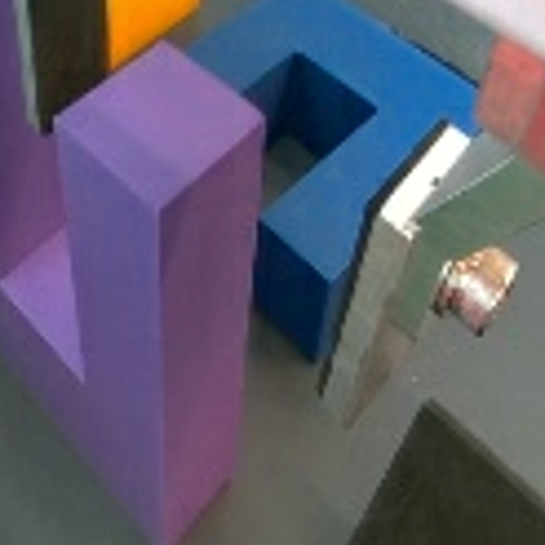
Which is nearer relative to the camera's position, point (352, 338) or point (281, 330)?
point (352, 338)

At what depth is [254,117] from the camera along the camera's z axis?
14.1 centimetres

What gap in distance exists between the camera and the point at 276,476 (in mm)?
213

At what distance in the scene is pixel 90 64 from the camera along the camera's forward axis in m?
0.184

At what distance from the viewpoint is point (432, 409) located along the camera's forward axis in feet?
0.609

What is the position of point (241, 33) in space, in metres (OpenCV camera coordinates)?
(-0.013, -0.071, 0.286)

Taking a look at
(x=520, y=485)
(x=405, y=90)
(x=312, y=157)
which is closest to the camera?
(x=520, y=485)

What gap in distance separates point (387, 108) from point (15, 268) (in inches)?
5.57

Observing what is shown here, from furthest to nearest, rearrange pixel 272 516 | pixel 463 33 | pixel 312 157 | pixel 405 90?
pixel 463 33 > pixel 312 157 > pixel 405 90 > pixel 272 516

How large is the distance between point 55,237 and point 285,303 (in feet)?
0.255

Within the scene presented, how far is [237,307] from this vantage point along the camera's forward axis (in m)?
0.164

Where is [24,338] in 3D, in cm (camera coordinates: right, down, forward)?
(-7.4, 1.5, 20.1)

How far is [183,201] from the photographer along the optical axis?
129 mm

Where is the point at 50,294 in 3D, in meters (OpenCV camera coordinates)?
(-0.064, 0.005, 0.196)

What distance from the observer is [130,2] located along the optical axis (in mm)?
313

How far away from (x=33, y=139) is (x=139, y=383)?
66 mm

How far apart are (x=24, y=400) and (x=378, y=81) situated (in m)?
0.158

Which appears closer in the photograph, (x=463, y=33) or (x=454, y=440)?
(x=454, y=440)

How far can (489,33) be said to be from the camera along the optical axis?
32.1 cm

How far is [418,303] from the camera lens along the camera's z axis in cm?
12.3

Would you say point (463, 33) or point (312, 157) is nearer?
point (312, 157)

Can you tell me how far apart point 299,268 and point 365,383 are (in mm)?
88
